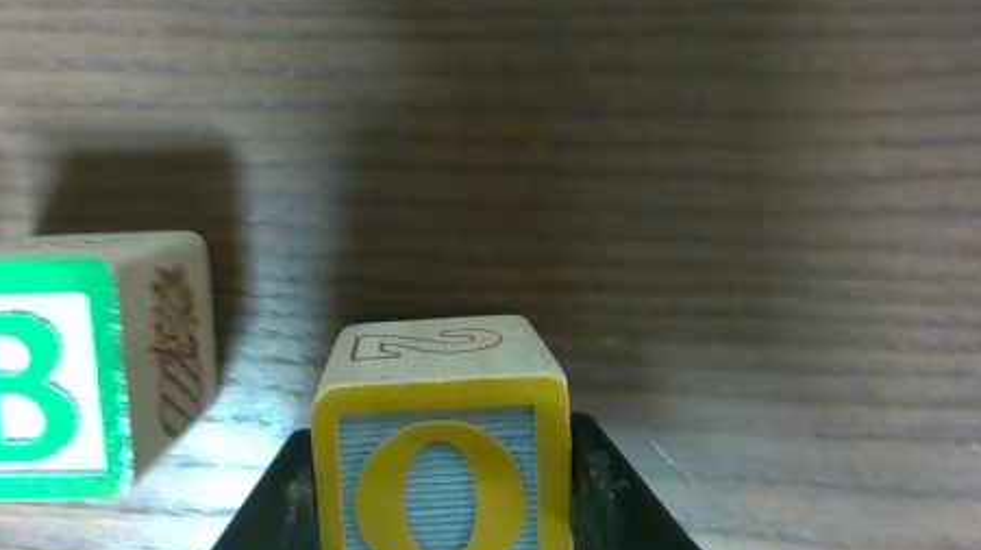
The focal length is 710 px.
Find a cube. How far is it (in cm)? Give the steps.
Position in the image: (440, 407)
Edge pixels: (317, 475), (568, 462)
Span in pixels = sqrt((568 - 317)^2 + (475 - 462)^2) = 251 px
True span: about 2.8 cm
Distance from the camera = focal length * true span / span in pixels = 710 * 2.8 / 251 = 7.9 cm
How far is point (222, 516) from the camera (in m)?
0.118
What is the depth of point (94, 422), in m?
0.085
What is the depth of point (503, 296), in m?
0.111
